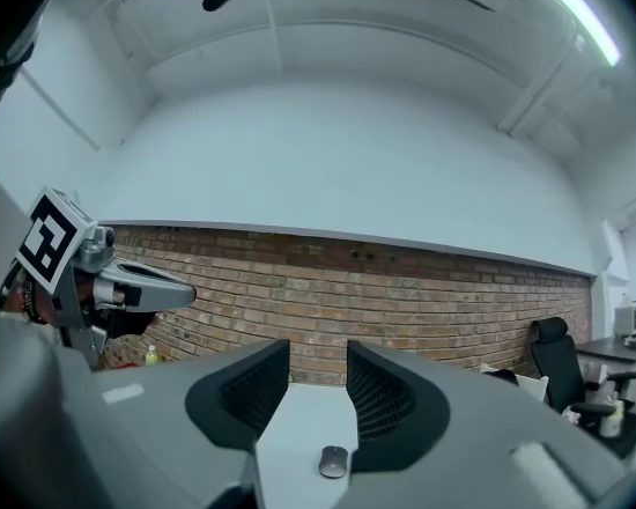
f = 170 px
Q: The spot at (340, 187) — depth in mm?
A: About 792 mm.
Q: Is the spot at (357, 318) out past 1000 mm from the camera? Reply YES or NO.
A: NO.
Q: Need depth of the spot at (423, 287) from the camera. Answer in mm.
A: 785 mm.
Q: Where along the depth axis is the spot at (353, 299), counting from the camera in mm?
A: I'd say 784 mm.
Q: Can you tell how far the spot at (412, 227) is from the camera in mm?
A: I'd say 728 mm.
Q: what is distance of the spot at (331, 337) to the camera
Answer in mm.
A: Close to 737 mm.
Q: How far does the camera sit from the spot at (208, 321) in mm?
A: 767 mm from the camera.
